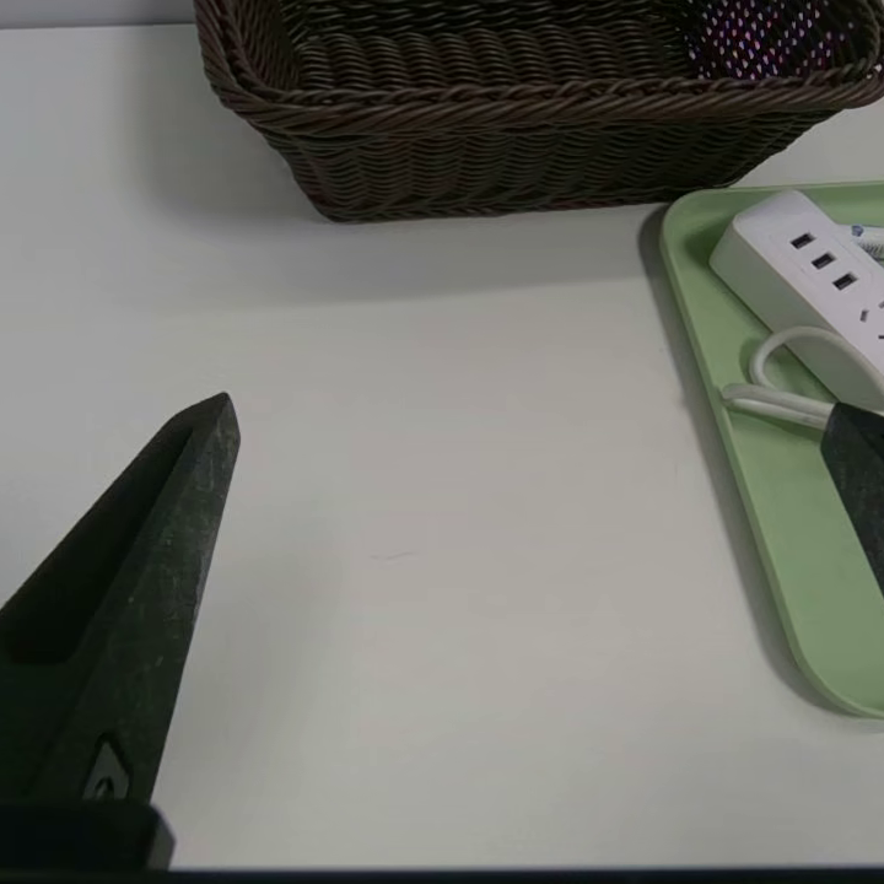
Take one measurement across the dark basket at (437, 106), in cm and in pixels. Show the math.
Real span ≈ 24.6 cm
Edge pixels: (233, 110), (836, 110)
Span in pixels = 836 - 233 = 603 px
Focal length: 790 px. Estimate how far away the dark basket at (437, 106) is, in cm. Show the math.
Distance = focal length * real span / span in pixels = 790 * 24.6 / 603 = 32.2 cm
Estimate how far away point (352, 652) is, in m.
0.299
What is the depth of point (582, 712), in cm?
29.6
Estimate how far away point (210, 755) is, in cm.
27.9
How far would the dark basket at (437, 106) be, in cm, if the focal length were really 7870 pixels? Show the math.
Distance = focal length * real span / span in pixels = 7870 * 24.6 / 603 = 321.1 cm
